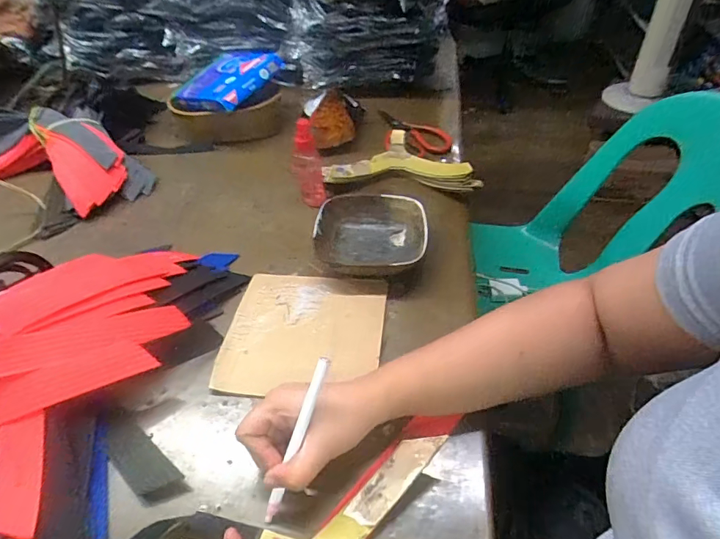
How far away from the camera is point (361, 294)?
0.504 m

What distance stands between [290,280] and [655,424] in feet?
1.227

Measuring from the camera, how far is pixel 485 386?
1.219 feet

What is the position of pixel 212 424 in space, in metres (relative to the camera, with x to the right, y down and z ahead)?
(-0.132, 0.139, 0.400)

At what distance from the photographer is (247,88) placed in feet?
2.378

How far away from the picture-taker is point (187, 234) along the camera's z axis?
0.614 m

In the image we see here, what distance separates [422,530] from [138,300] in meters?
0.335

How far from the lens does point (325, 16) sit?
782 mm

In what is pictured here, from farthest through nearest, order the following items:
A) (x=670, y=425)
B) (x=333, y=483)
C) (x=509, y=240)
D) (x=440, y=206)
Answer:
(x=509, y=240), (x=440, y=206), (x=333, y=483), (x=670, y=425)

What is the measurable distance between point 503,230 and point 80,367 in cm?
89.2

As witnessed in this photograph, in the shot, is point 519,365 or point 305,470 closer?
point 305,470

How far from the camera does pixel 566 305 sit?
36.9 cm

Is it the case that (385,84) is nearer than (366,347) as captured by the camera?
No

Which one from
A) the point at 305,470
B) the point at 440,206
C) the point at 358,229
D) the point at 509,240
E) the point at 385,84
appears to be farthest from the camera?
the point at 509,240

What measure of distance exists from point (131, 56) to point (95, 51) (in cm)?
7.4

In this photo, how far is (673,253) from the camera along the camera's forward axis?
0.293 meters

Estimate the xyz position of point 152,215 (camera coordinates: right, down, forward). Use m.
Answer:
(-0.298, -0.078, 0.644)

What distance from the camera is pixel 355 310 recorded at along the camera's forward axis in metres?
0.488

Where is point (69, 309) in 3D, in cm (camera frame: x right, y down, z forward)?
(-26.8, 3.7, 41.1)

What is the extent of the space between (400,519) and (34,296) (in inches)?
14.51

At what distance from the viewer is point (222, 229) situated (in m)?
0.614

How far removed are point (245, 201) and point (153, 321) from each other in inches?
10.21
